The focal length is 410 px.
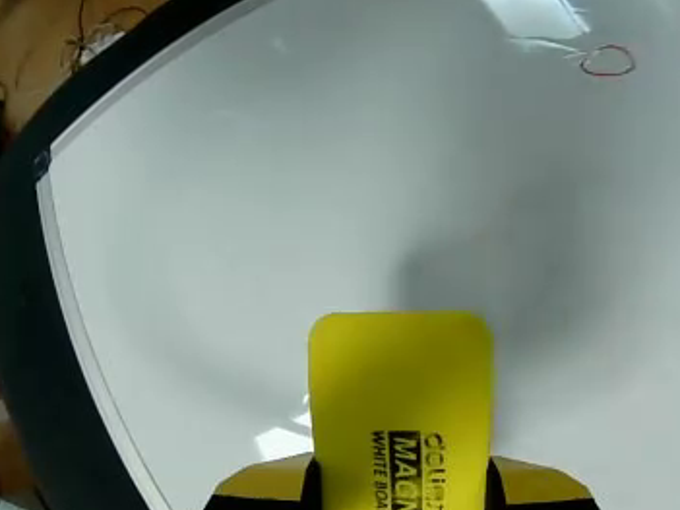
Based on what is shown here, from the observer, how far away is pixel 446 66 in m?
0.203

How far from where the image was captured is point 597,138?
0.601 ft

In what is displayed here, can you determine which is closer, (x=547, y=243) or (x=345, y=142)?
(x=547, y=243)

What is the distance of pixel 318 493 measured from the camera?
9.1cm

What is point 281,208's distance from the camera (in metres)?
0.208

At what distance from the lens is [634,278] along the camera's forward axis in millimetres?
170

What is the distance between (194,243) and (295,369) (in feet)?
0.287

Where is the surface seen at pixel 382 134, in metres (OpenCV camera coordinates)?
(0.021, -0.062, 0.204)

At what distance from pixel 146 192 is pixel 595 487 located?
305 mm

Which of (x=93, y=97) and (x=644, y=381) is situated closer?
(x=644, y=381)

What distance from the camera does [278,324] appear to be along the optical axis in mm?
201

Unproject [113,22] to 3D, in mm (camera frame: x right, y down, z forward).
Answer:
(-962, -949, 1285)

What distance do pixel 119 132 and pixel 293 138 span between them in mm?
130

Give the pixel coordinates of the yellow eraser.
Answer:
(398, 460)

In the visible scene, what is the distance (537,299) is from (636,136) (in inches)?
4.52

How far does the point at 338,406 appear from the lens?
0.096 metres

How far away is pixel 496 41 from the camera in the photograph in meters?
0.201

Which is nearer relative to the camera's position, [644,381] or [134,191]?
[644,381]
